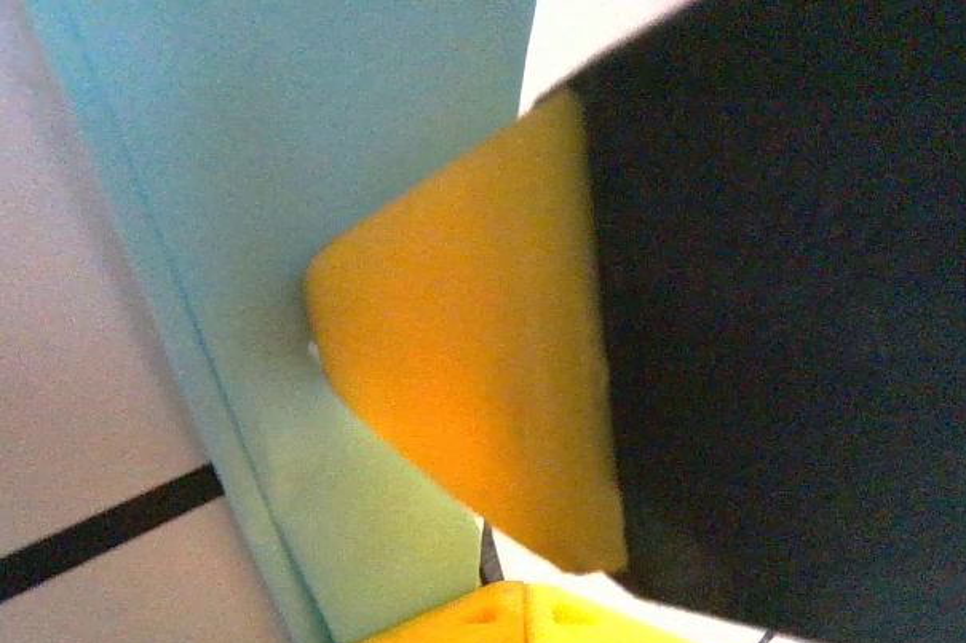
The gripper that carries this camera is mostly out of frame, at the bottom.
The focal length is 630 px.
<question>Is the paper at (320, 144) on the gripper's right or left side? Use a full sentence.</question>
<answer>With the gripper as reference, the paper at (320, 144) sits to the left.</answer>
